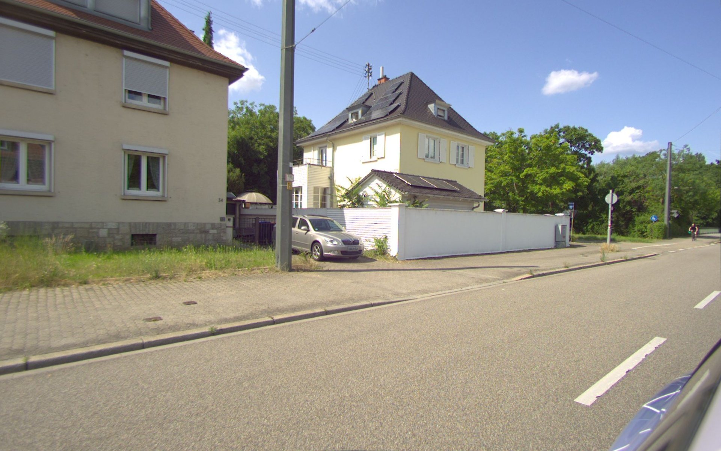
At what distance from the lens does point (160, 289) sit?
23.5 ft

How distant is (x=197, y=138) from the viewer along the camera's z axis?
1426 cm

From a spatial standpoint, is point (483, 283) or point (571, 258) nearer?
point (483, 283)

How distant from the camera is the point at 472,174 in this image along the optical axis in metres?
26.1

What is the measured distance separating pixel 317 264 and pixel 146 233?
21.5 feet

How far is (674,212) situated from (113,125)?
183 ft

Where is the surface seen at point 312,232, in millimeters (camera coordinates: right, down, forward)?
(-1512, 394, 12953)

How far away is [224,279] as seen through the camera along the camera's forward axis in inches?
334

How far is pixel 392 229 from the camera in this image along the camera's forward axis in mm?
13739

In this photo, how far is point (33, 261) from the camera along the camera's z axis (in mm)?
7280

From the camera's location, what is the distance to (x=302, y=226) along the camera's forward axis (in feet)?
48.4

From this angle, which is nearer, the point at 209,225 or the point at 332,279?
the point at 332,279

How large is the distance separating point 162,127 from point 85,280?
7.58 metres

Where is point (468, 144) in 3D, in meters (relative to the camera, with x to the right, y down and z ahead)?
(7.74, -5.11, 25.66)

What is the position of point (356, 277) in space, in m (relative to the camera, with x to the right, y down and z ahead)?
(0.02, 1.40, 9.61)

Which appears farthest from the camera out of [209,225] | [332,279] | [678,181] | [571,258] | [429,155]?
[678,181]

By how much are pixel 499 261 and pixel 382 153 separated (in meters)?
10.7

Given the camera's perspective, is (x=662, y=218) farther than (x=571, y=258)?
Yes

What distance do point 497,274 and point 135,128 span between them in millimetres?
12762

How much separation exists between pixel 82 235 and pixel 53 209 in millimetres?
1061

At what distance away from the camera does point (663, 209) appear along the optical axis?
149 feet

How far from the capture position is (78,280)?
7.38m

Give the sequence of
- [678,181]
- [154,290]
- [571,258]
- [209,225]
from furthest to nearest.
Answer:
1. [678,181]
2. [571,258]
3. [209,225]
4. [154,290]
